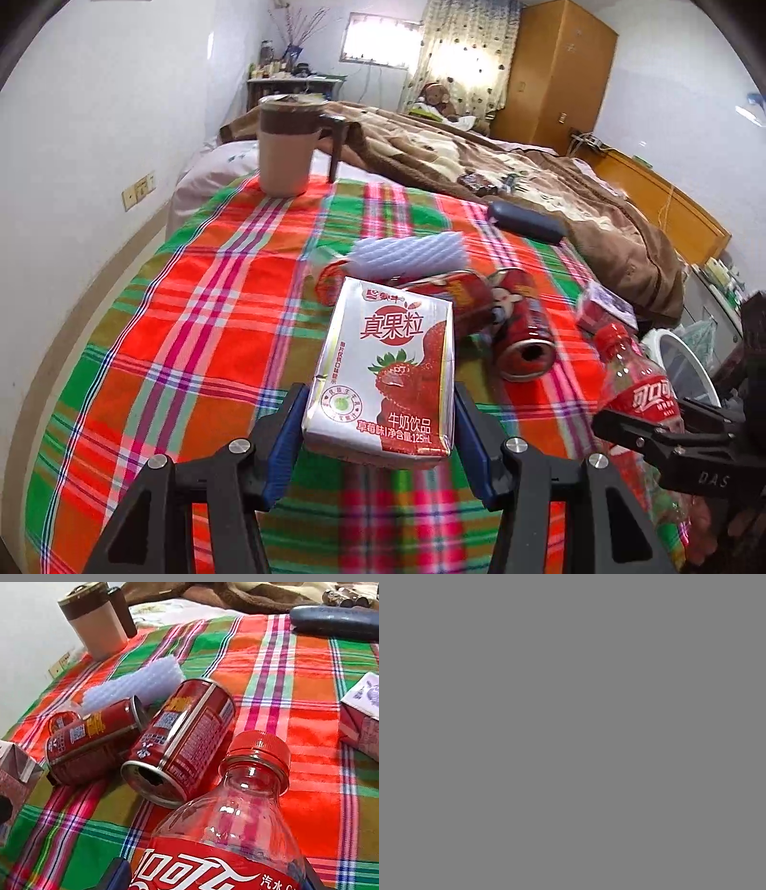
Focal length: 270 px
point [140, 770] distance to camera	165 mm.
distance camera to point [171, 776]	154 mm.
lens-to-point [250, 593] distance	685 mm.
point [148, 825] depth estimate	175 mm.
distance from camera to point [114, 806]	196 mm.
